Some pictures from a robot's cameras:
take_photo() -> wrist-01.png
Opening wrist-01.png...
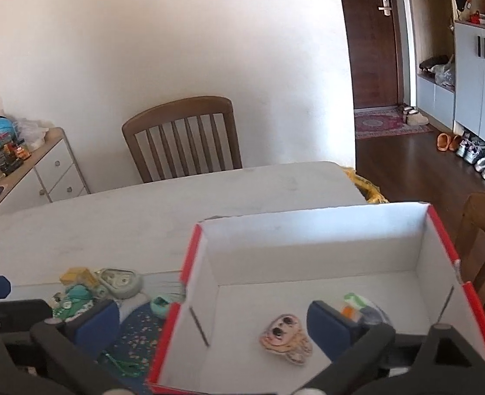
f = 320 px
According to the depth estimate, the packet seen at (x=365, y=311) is 28.7 cm from the camera.
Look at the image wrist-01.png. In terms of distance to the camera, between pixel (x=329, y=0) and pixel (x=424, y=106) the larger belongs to pixel (x=424, y=106).
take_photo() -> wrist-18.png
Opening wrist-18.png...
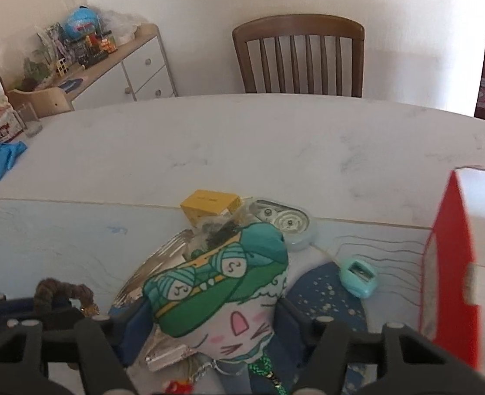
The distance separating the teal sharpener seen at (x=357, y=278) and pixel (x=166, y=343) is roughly 17.0 cm.
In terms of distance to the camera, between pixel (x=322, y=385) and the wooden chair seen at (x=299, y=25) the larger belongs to the wooden chair seen at (x=299, y=25).
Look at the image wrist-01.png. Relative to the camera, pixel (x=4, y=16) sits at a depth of 96.8 cm.
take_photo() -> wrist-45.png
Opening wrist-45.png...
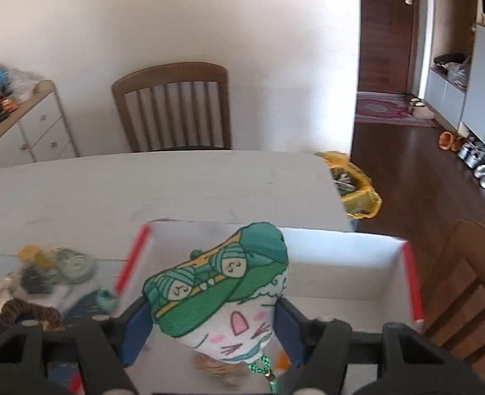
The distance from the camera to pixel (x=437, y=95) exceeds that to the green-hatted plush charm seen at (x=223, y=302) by 220.6 cm.
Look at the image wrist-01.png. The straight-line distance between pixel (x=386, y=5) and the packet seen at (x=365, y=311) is 304.7 cm.
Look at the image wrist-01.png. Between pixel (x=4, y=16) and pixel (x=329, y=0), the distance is 136.6 cm.
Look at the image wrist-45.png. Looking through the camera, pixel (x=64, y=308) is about 37.2 cm away.
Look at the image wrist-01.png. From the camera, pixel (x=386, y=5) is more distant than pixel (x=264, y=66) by 113.9 cm.
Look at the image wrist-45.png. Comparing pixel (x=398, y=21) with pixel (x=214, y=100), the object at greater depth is pixel (x=398, y=21).
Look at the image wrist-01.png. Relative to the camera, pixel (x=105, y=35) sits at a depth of 110.4 cm.
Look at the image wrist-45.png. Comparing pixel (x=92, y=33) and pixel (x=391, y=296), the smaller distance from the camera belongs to pixel (x=391, y=296).
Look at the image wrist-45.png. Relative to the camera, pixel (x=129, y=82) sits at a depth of 111.6 cm.
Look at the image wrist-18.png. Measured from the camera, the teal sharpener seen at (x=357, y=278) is 25.9 cm away.
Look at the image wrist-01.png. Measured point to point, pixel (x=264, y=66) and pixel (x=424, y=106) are 206.8 cm apart.
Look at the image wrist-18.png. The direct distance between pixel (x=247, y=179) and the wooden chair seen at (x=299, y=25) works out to 82.4 cm.
